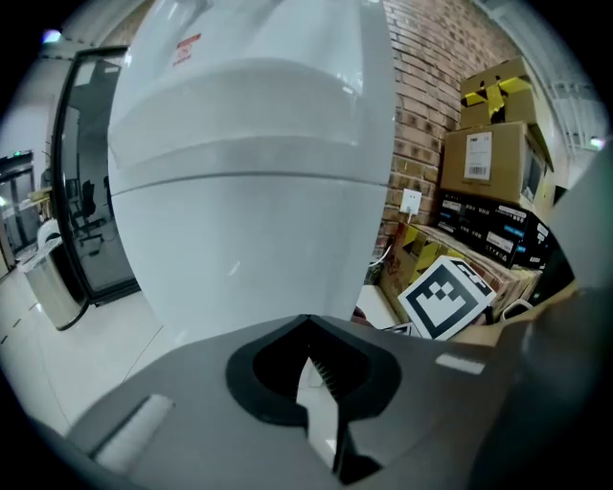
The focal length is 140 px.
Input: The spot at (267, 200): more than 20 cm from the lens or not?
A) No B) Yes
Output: A
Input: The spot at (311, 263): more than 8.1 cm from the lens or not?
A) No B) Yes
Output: B
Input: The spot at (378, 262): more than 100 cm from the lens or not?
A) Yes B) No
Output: B
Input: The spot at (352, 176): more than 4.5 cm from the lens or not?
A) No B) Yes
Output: B
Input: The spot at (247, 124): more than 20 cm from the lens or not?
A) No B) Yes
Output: A
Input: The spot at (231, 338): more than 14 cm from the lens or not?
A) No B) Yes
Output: A
